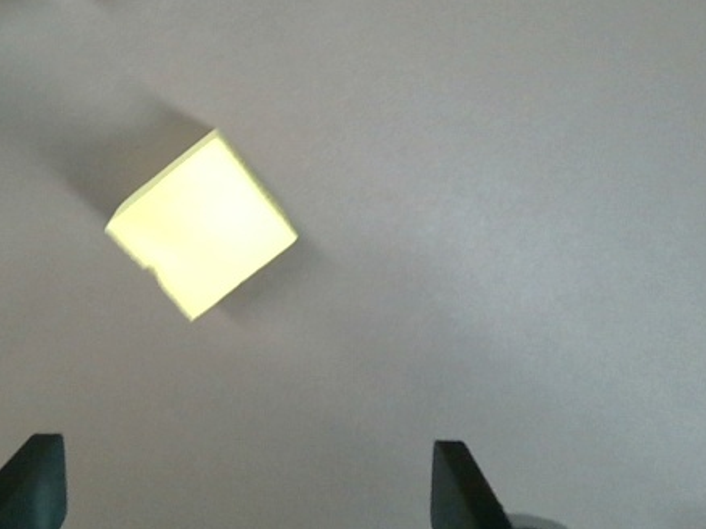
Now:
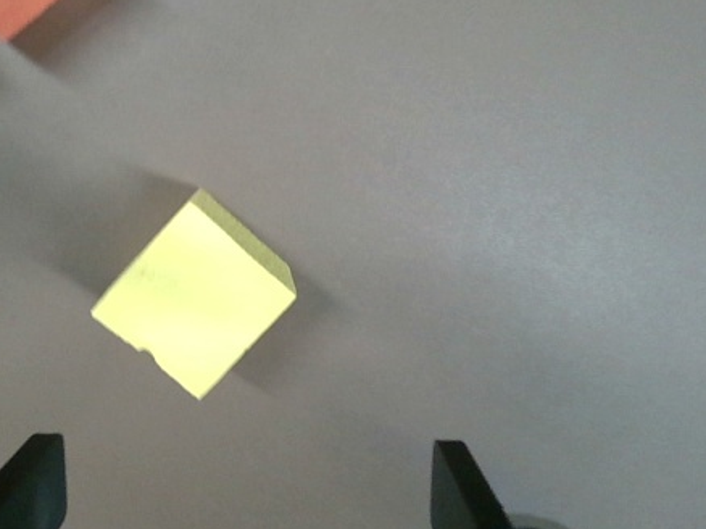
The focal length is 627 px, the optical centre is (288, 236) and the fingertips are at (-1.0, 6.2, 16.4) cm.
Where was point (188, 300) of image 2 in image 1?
[198, 228]
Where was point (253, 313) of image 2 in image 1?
[255, 249]
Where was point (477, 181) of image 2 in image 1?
[464, 164]
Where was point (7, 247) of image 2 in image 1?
[22, 153]
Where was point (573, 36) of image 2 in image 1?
[567, 48]
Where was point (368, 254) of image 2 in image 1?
[357, 213]
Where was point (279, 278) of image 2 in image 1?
[285, 220]
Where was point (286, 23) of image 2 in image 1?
out of view
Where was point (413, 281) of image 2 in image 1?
[392, 244]
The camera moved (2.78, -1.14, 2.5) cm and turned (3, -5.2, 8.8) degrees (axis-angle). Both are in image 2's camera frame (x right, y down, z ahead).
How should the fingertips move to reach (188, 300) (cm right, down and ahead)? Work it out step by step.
In image 1: (198, 228)
Lens distortion: small
Corrected for the turn = (198, 228) rotated by (-3, 5.2, -8.8) degrees = (258, 270)
Shift in x = 258 - 188 = 70 px
Pixels from centre = 258 - 288 = -30 px
Depth = (focal length * move right - pixels from centre * move ahead) / shift = (627 * 2.78 - (-30) * 2.5) / 70 = (1743.06 - (-75)) / 70 = 1818.06 / 70 = 26.0 cm
Right of the camera = (x - centre x) * depth / focal length = (188 - 288) * 26.0 / 627 = -4.1 cm
Down from the camera = (y - centre y) * depth / focal length = (300 - 236) * 26.0 / 627 = 2.7 cm
Offset = (right, down, depth) - fingertips = (-4.1, 2.7, 26.0) - (-1.0, 6.2, 16.4) = (-3.1, -3.5, 9.6) cm
Would closing now pinch that exact spot? no
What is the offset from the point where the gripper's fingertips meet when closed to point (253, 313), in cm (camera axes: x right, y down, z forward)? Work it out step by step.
In image 1: (255, 249)
Lens distortion: small
Corrected for the turn = (255, 249) rotated by (-3, 5.2, -8.8) degrees = (317, 282)
Shift in x = 317 - 253 = 64 px
Pixels from centre = 317 - 288 = 29 px
Depth = (focal length * move right - pixels from centre * move ahead) / shift = (627 * 2.78 - 29 * 2.5) / 64 = (1743.06 - 72.5) / 64 = 1670.56 / 64 = 26.1 cm
Right of the camera = (x - centre x) * depth / focal length = (253 - 288) * 26.1 / 627 = -1.5 cm
Down from the camera = (y - centre y) * depth / focal length = (313 - 236) * 26.1 / 627 = 3.2 cm
Offset = (right, down, depth) - fingertips = (-1.5, 3.2, 26.1) - (-1.0, 6.2, 16.4) = (-0.5, -3.0, 9.7) cm
Would closing now pinch that exact spot? no
